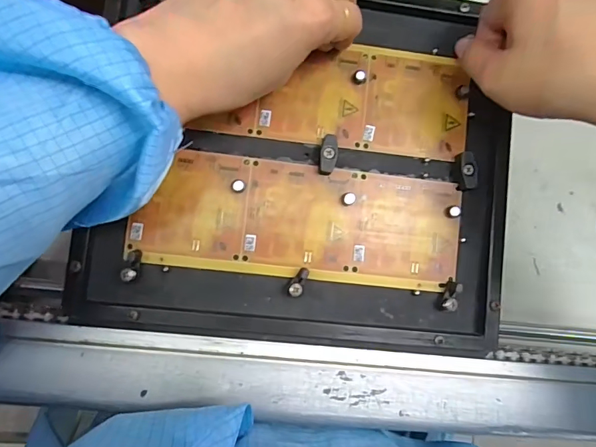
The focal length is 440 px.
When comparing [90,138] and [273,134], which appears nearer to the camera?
[90,138]

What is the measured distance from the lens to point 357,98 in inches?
11.50

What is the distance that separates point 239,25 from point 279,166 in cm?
9.9

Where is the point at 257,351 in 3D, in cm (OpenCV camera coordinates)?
(-2.5, 8.0, 27.4)

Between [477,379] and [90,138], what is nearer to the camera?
[90,138]

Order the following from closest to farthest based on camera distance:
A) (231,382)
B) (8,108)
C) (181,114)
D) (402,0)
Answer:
(8,108) → (181,114) → (231,382) → (402,0)

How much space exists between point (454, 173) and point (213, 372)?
20.3cm

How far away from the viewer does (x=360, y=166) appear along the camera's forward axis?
292mm

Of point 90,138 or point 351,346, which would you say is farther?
point 351,346

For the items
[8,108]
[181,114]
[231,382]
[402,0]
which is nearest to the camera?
[8,108]

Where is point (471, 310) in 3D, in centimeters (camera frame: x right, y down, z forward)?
(11.5, 5.8, 29.1)

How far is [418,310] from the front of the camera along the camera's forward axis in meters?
0.29

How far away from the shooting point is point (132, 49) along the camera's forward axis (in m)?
0.17

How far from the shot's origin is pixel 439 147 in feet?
0.97

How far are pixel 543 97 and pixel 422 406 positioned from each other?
193mm

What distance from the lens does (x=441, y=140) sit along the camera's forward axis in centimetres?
29.7

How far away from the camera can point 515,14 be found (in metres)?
0.23

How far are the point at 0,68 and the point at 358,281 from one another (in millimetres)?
219

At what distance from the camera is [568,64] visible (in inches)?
8.29

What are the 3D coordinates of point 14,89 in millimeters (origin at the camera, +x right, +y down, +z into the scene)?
(-117, -55, 181)

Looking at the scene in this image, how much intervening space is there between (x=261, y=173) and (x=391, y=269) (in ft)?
0.35

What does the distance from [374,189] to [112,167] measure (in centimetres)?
16.3

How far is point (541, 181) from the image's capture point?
416mm
